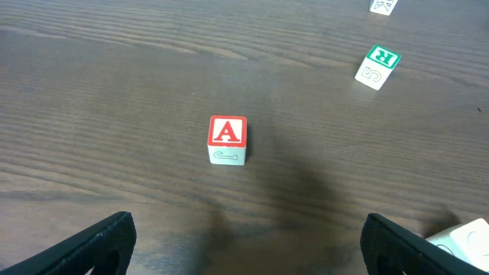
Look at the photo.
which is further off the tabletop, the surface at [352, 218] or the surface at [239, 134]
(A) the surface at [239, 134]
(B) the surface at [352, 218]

A

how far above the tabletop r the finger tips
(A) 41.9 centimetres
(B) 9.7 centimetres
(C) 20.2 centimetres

B

